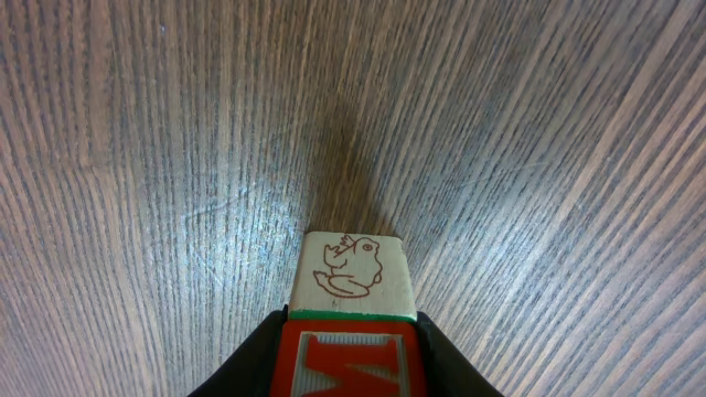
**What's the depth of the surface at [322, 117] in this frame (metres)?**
0.089

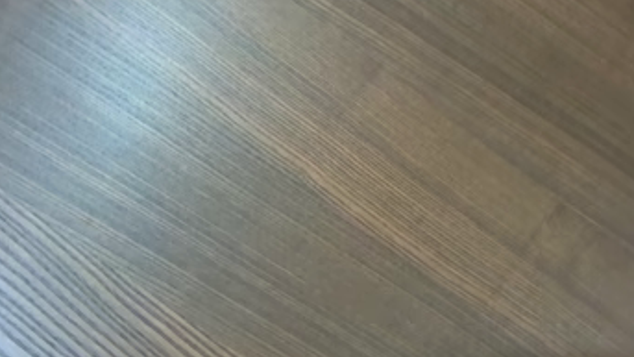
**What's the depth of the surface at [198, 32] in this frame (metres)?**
0.427

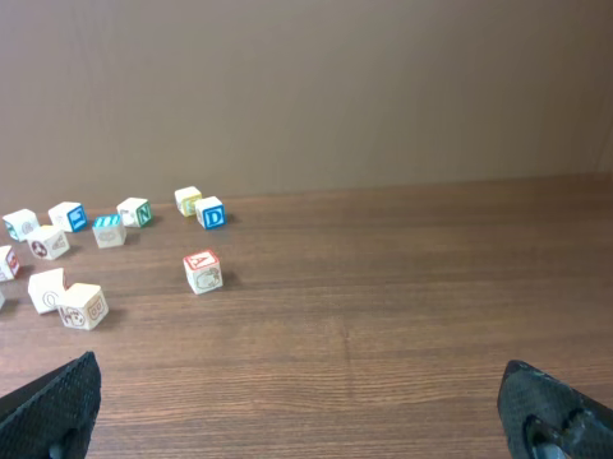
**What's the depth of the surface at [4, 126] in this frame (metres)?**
0.559

